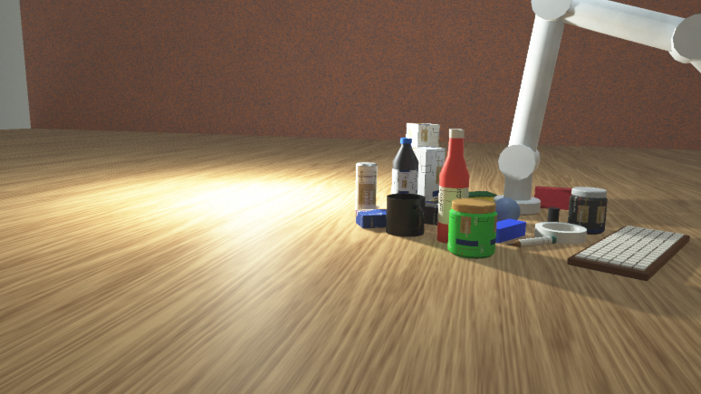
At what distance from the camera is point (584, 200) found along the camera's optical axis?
3.709 feet

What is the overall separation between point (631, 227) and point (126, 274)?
1038 millimetres

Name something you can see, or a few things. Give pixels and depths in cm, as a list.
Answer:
- mug (405, 215): 109.0 cm
- jar (588, 208): 112.9 cm
- bottle (452, 182): 102.6 cm

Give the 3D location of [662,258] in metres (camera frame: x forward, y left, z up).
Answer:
(0.913, -0.560, -0.110)

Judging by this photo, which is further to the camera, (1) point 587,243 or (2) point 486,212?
(1) point 587,243

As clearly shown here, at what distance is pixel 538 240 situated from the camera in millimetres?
1036

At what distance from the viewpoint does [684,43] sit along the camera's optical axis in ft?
3.523

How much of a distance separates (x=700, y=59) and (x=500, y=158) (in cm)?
47.8

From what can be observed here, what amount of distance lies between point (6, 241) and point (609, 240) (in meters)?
1.194

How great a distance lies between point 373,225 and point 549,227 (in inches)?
15.46

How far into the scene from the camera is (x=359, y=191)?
1278 millimetres

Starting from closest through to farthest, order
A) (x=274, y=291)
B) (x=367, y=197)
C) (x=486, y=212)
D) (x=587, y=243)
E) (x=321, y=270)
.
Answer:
(x=274, y=291) < (x=321, y=270) < (x=486, y=212) < (x=587, y=243) < (x=367, y=197)

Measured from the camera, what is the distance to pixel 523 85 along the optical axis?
131.8cm

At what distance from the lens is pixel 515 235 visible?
109.8cm

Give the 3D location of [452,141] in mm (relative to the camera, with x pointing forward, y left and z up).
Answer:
(1030, -205, 111)

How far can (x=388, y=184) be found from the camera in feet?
6.062

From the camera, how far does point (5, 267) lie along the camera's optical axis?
2.824 feet
